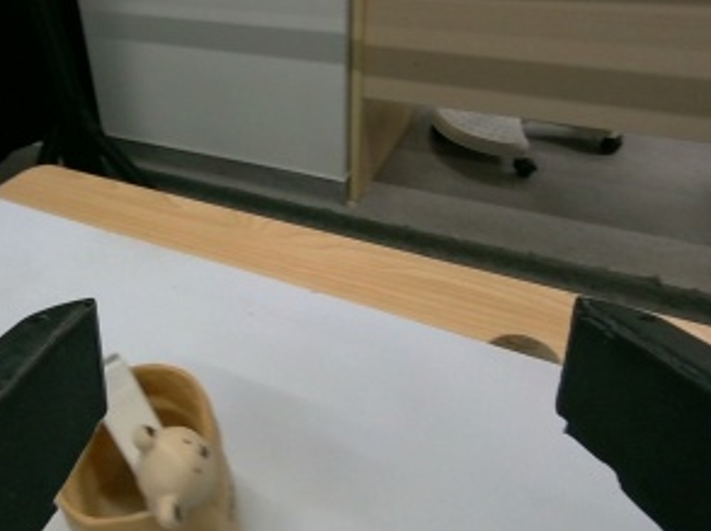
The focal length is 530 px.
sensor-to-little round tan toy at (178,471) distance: 18cm
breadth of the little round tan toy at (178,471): 3cm
